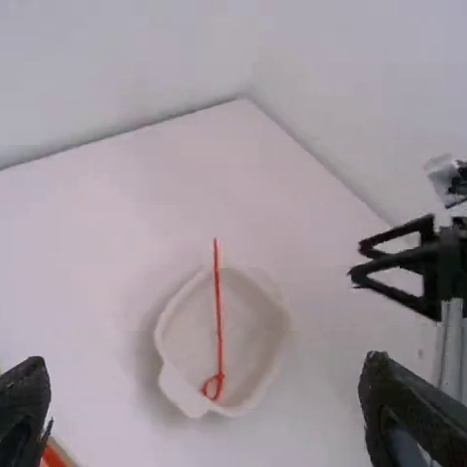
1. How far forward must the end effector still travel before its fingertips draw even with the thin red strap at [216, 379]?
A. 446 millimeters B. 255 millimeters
B.
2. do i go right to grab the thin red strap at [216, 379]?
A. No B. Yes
B.
